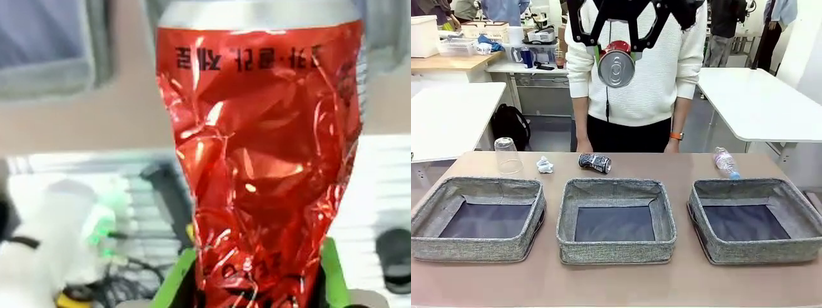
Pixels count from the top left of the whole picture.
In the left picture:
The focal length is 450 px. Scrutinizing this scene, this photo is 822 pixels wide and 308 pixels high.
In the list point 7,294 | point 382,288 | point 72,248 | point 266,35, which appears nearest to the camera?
point 266,35

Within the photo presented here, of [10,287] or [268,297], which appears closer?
[268,297]

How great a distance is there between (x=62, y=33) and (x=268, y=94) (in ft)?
1.768

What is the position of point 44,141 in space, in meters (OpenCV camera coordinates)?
(-0.239, -0.017, 0.656)

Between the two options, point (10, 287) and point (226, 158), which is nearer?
point (226, 158)

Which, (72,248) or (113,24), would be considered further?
(72,248)

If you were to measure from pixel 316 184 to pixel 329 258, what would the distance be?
31 millimetres

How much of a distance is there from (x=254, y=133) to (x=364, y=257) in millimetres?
797

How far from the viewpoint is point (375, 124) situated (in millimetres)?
566

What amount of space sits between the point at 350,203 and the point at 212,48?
0.735m

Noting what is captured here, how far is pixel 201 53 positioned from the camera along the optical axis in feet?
0.333

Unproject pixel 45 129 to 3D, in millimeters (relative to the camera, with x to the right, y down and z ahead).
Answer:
(-234, -35, 647)

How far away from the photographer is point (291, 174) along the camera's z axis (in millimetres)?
107

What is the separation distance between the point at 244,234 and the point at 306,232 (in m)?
0.016

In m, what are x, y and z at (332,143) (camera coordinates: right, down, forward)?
(0.030, -0.003, 0.107)

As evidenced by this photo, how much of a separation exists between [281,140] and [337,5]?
34 mm

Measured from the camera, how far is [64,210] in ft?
2.577

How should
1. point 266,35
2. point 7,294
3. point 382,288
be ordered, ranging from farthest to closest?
point 382,288
point 7,294
point 266,35

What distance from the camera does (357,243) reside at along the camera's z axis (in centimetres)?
81.0

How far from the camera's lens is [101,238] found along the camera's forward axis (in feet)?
2.692

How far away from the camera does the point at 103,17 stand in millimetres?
537

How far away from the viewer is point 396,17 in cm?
47.7

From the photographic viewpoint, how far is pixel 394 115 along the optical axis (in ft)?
1.831
